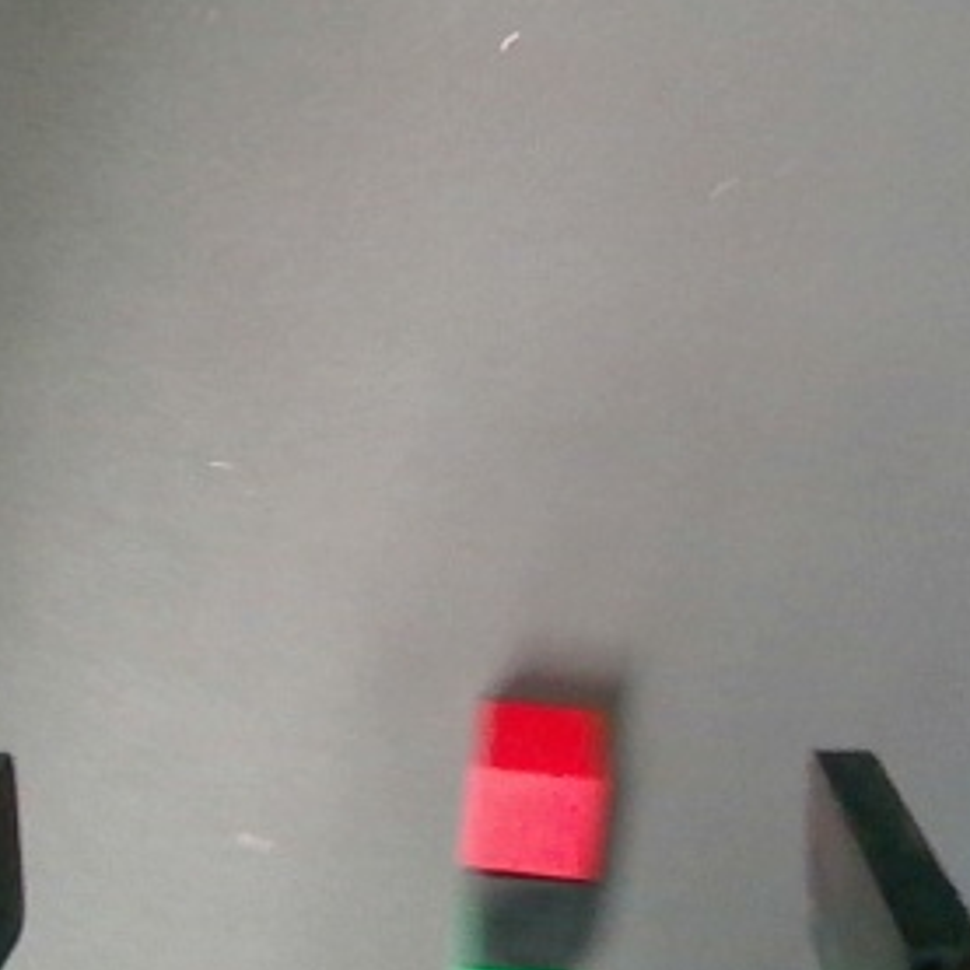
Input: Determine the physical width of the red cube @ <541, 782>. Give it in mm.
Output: 40
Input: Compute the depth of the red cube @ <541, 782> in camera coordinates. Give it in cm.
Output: 37.6
